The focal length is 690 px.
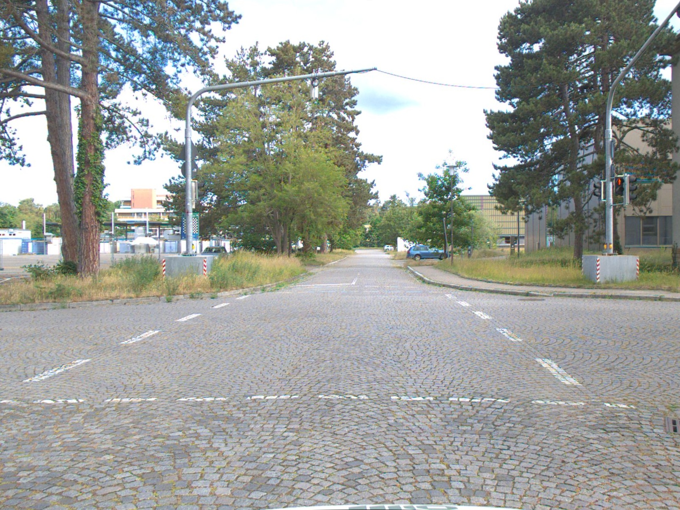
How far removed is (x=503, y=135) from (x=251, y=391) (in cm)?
3470

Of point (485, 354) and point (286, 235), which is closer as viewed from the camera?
point (485, 354)

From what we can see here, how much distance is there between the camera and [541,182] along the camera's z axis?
121ft

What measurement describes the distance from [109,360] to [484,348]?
5098 mm

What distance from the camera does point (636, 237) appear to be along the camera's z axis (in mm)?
62307

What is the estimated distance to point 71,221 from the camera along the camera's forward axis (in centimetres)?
2365

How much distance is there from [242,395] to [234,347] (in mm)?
3114

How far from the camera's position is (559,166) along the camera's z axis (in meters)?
40.6

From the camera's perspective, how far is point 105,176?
2302 cm

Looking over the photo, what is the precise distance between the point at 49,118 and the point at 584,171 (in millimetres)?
24937

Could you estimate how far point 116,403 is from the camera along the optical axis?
6706 millimetres

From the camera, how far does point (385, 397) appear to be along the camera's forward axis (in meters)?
6.63

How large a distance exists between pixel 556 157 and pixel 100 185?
3054cm

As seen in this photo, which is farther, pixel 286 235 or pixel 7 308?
pixel 286 235

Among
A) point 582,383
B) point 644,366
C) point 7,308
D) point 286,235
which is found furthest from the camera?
point 286,235

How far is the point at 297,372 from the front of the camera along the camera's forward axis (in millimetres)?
7890

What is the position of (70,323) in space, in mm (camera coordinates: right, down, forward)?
(-5333, 1291, 13816)

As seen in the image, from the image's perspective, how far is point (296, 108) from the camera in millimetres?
55384

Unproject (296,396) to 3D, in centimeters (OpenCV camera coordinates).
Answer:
(-43, 132, 675)

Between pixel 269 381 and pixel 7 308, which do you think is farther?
pixel 7 308

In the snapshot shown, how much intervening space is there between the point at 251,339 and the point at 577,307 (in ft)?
26.6

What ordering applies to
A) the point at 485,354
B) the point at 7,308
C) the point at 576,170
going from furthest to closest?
the point at 576,170 > the point at 7,308 > the point at 485,354

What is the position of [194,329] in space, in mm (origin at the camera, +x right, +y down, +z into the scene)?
(-2575, 1261, 12322)
